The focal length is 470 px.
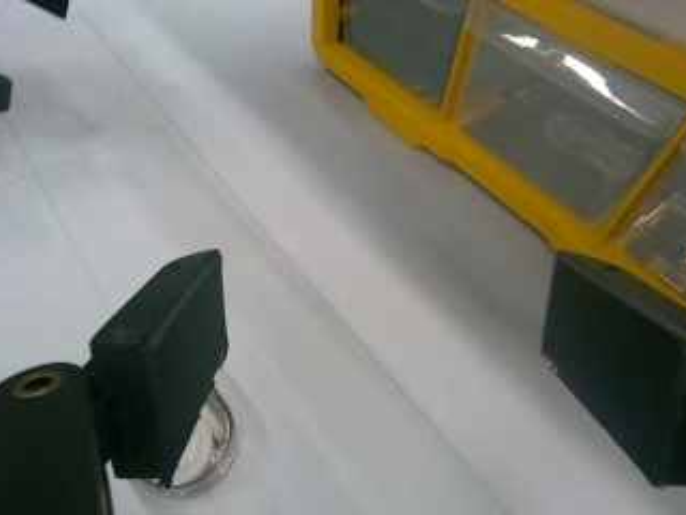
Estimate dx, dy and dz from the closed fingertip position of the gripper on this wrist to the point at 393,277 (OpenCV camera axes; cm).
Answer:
(1.9, 0.5, 14.5)

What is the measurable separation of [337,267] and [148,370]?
0.640 ft

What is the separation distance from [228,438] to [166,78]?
0.280 metres

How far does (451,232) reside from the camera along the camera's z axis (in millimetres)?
279

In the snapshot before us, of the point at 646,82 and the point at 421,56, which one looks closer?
the point at 646,82

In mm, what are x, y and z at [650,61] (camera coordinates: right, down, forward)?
(124, -79, 187)

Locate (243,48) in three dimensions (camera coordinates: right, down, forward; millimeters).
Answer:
(-84, -176, 390)

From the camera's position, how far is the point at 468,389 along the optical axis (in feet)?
0.723

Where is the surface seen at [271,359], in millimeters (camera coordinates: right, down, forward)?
(-35, 49, 226)

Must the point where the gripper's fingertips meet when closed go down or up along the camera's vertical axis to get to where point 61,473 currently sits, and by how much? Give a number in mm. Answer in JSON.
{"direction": "down", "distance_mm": 17}

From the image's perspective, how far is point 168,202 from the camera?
282mm

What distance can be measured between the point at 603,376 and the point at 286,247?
0.201m

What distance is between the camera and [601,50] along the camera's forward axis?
199 mm

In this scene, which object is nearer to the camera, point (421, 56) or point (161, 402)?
point (161, 402)

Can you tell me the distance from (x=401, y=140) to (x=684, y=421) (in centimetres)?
28.0

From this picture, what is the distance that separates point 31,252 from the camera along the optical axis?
253 millimetres

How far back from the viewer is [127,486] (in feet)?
0.613

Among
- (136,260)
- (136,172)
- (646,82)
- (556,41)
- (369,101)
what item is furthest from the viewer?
(369,101)

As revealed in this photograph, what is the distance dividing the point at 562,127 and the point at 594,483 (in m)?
0.168

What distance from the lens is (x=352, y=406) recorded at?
0.701 ft

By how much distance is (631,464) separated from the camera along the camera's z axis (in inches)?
8.00

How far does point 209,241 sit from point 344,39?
194mm

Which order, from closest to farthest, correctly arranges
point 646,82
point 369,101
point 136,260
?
point 646,82, point 136,260, point 369,101

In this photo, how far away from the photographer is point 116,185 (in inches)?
11.31

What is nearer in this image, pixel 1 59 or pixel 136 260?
pixel 136 260

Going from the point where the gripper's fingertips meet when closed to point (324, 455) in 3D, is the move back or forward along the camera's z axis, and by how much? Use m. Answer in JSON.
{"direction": "forward", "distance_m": 0.087}

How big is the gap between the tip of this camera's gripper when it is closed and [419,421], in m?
0.121
